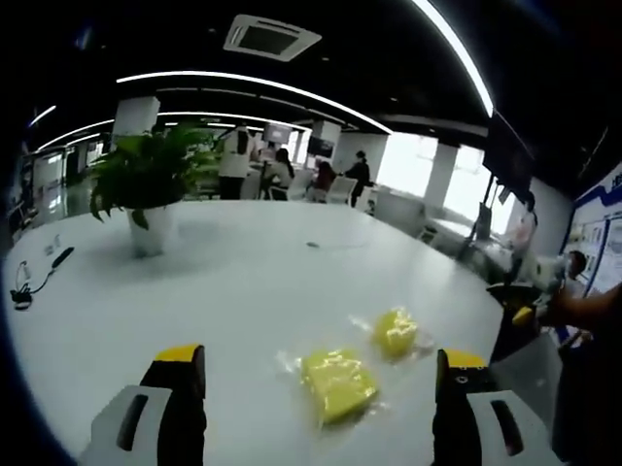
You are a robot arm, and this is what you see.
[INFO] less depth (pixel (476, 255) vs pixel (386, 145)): Pixel (476, 255)
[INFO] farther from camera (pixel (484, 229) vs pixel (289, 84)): Pixel (289, 84)
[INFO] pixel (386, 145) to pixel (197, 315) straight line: 5.98 metres
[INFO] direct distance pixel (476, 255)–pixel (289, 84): 4.02 metres
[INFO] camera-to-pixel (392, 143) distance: 4.91 metres
